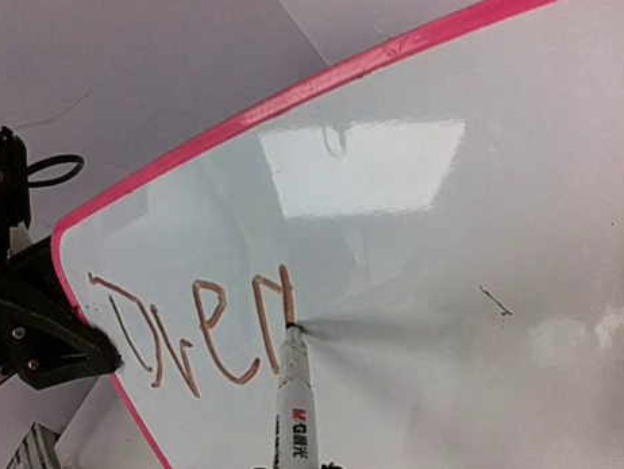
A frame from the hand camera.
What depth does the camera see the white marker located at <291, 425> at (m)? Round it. 0.10 m
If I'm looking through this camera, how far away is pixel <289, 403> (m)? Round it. 0.11 m
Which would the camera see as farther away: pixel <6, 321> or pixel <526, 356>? pixel <6, 321>
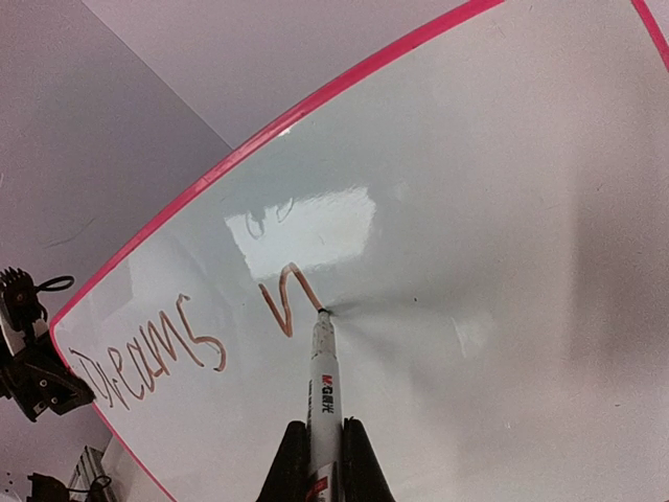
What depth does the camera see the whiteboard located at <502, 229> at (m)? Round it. 0.12 m
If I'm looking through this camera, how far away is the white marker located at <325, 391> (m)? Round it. 0.10 m
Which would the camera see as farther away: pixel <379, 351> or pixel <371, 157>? pixel <379, 351>
